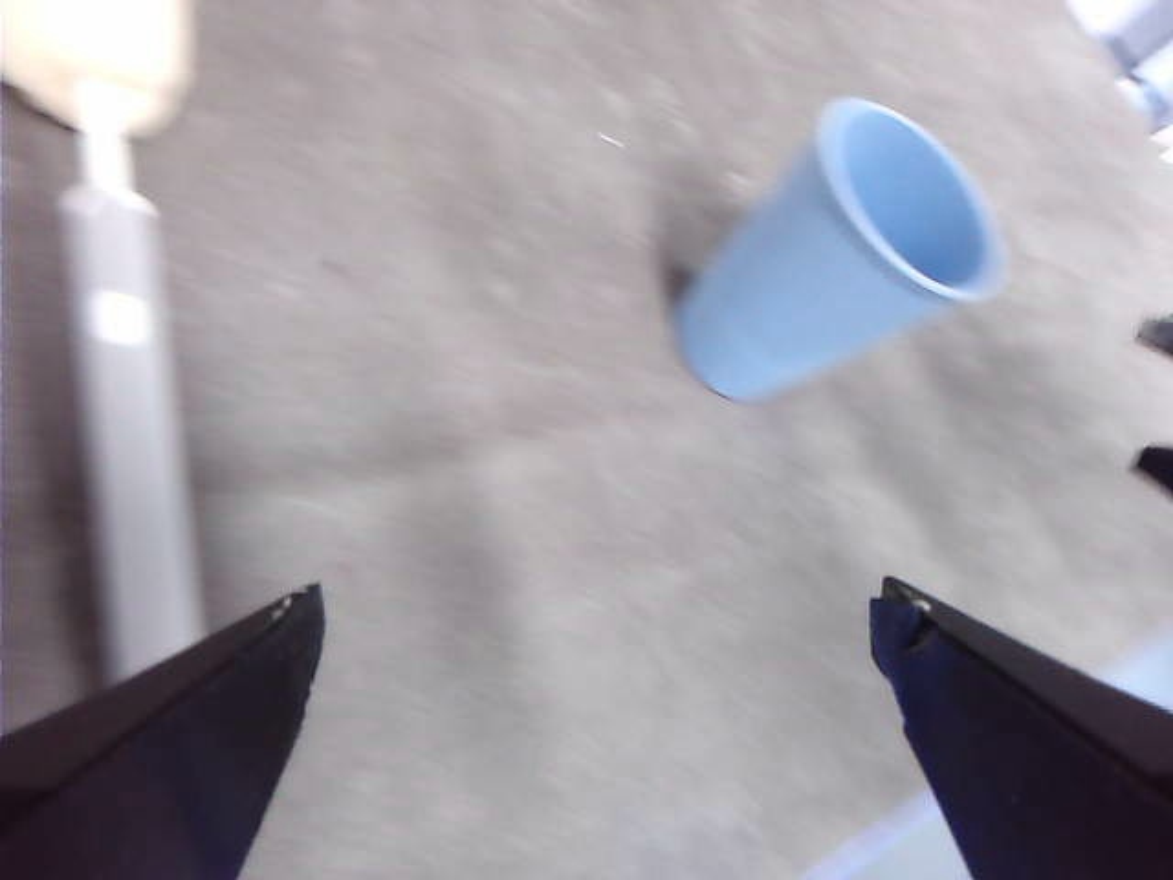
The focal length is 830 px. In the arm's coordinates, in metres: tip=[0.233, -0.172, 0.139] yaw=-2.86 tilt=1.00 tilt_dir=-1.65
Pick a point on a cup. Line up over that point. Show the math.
Cup: pixel (873, 237)
Spot straight below the gripper: (378, 756)
Offset right in the picture ≈ 0.107 m
Offset up in the picture ≈ 0.145 m
Picture right, in the arm's axes = (cos(yaw), sin(yaw)) = (cos(-2.86), sin(-2.86)) = (-0.961, -0.278)
Picture up, in the arm's axes = (-sin(yaw), cos(yaw)) = (0.278, -0.961)
Move = offset right · picture right + offset up · picture up = 0.107 · (-0.961, -0.278) + 0.145 · (0.278, -0.961) = (-0.063, -0.169) m
Goal = tip + move = (0.233, -0.172) + (-0.063, -0.169) = (0.170, -0.341) m
Length of the move = √((-0.063)² + (-0.169)²) = 0.180 m
Lined up before moving (within 0.02 m)? 0.180 ≥ 0.02, so no
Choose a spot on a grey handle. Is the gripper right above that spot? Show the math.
Grey handle: pixel (140, 505)
Spot straight below the gripper: (378, 756)
Offset right in the picture ≈ -0.073 m
Offset up in the picture ≈ 0.057 m
Picture right, in the arm's axes = (cos(yaw), sin(yaw)) = (cos(-2.86), sin(-2.86)) = (-0.961, -0.278)
Picture up, in the arm's axes = (-sin(yaw), cos(yaw)) = (0.278, -0.961)
Move = offset right · picture right + offset up · picture up = -0.073 · (-0.961, -0.278) + 0.057 · (0.278, -0.961) = (0.086, -0.034) m
Goal = tip + move = (0.233, -0.172) + (0.086, -0.034) = (0.319, -0.206) m
Length of the move = √(0.086² + (-0.034)²) = 0.092 m
Lined up (within 0.02 m)? 0.092 ≥ 0.02, so no
